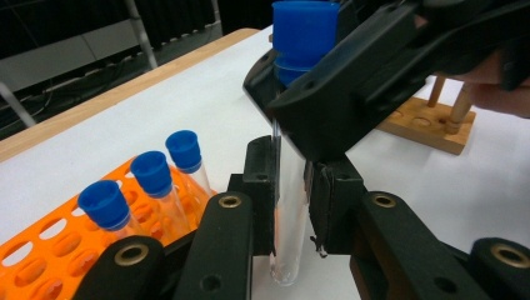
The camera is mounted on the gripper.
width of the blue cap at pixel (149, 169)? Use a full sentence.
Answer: For the blue cap at pixel (149, 169), the width is 14mm.
